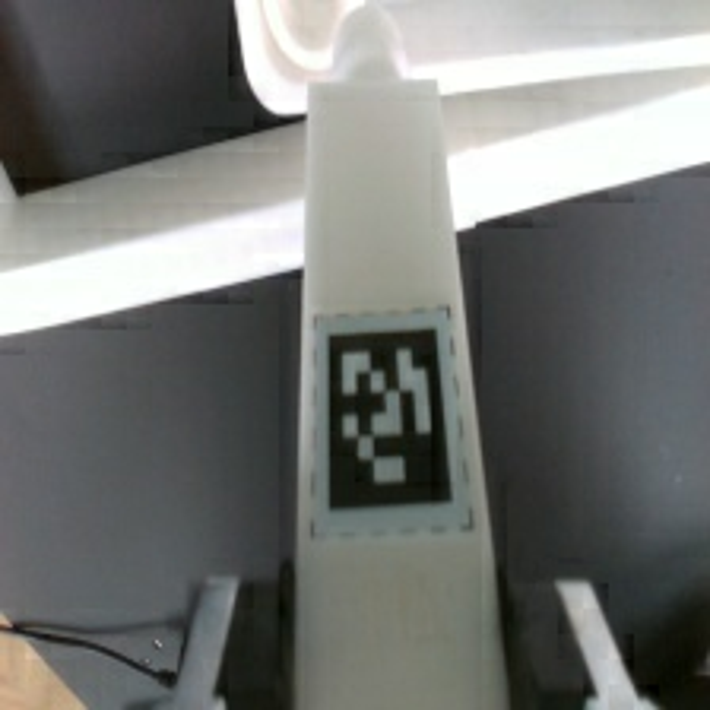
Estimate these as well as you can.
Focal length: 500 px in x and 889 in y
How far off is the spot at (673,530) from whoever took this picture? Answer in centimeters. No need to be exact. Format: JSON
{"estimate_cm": 37}

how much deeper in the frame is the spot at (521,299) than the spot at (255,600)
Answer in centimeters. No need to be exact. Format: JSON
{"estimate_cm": 18}

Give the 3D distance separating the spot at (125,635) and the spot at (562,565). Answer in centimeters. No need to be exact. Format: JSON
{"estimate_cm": 36}

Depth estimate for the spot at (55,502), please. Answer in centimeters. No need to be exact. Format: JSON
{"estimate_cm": 34}

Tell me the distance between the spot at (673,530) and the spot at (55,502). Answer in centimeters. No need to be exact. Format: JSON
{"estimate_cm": 43}

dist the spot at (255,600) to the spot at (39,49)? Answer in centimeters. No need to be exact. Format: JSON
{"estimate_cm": 18}

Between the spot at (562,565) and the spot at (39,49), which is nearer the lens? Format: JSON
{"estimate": "spot at (39,49)"}

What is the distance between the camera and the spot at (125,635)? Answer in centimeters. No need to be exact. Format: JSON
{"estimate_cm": 42}

